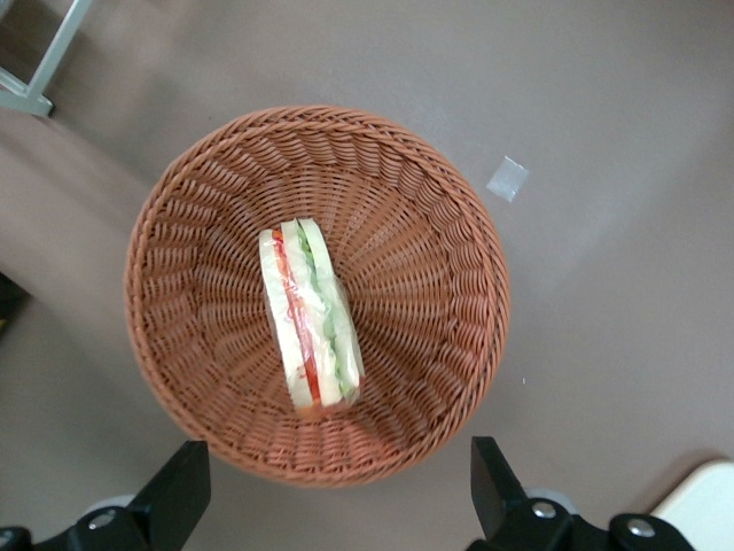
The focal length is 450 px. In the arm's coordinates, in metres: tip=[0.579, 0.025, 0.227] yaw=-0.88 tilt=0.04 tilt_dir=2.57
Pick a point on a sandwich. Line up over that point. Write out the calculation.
Sandwich: pixel (306, 320)
Spot straight below the gripper: (365, 298)
Error right in the image ≈ -0.035 m
Error up in the image ≈ 0.003 m
Image right, in the arm's axes = (cos(yaw), sin(yaw)) = (cos(-0.88), sin(-0.88)) = (0.637, -0.771)
Image up, in the arm's axes = (-sin(yaw), cos(yaw)) = (0.771, 0.637)
Move = error right · image right + error up · image up = -0.035 · (0.637, -0.771) + 0.003 · (0.771, 0.637) = (-0.020, 0.029) m
New position = tip + move = (0.579, 0.025) + (-0.020, 0.029) = (0.559, 0.054) m
Length of the move = √((-0.020)² + 0.029²) = 0.035 m
Lined up to begin with (within 0.02 m)? 0.035 ≥ 0.02, so no
